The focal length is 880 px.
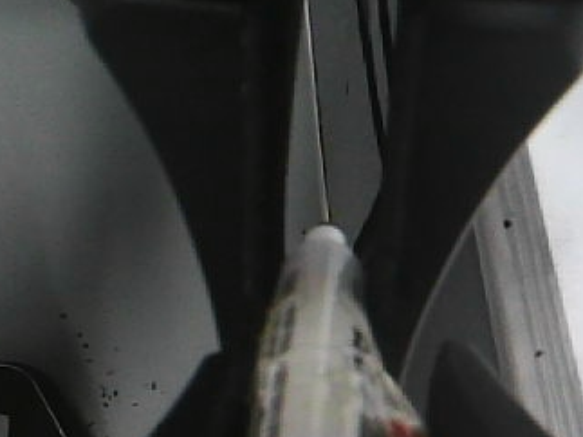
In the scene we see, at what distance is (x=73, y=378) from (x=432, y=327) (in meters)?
0.84

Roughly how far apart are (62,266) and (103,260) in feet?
0.16

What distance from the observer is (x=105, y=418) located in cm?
102.9

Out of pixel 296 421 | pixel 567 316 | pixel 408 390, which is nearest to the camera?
pixel 296 421

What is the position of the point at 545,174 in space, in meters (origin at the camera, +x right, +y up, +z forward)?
(0.076, 0.013, 0.261)

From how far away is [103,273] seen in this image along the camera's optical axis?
1102 millimetres

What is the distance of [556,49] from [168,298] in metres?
1.02

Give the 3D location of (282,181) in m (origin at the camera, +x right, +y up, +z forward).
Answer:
(-0.001, 0.005, 0.121)

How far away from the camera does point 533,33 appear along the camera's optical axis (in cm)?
10.0

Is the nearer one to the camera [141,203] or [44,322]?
[44,322]

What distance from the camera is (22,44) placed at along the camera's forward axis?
1223 millimetres

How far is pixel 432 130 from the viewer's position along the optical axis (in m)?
0.11

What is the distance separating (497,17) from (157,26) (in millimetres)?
39

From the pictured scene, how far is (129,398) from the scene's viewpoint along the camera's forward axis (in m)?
1.04

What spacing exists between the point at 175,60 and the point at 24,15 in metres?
1.22

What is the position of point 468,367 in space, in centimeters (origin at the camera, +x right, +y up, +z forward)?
(2.1, -1.8, 10.5)

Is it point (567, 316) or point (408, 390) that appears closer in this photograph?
point (567, 316)

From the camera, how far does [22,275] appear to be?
1.09 metres

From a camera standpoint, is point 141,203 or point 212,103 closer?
point 212,103

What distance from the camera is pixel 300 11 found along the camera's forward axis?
11.5cm

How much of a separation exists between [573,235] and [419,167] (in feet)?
0.50

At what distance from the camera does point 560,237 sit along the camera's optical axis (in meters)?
0.25

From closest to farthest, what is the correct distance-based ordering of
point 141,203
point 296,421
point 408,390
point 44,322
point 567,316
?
point 296,421
point 567,316
point 408,390
point 44,322
point 141,203
